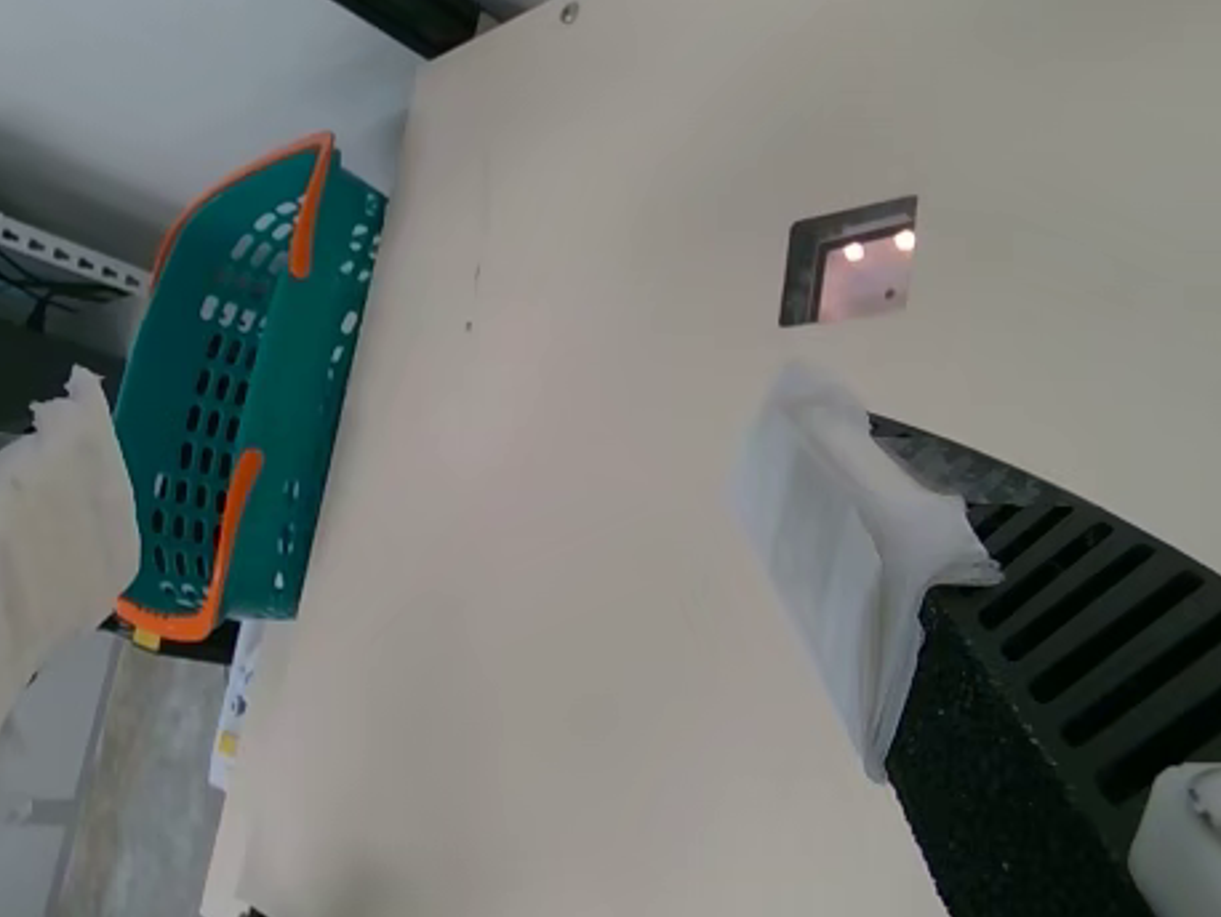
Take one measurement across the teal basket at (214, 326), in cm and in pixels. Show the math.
Actual size ≈ 38.9 cm
Edges: (177, 641), (288, 146)
Size in the image = √((288 - 177)² + (641 - 146)²) = 507 px
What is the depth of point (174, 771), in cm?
230.5
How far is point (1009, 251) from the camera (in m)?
0.39
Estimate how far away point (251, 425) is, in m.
0.70
